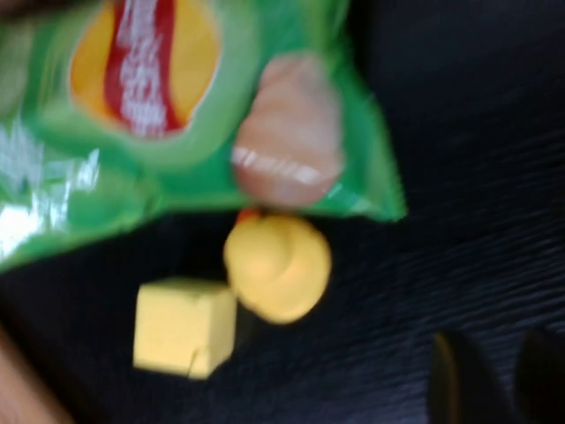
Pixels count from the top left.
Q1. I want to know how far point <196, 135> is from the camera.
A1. 20.2 cm

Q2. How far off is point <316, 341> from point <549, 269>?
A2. 10.9 cm

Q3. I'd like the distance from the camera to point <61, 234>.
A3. 25.0 cm

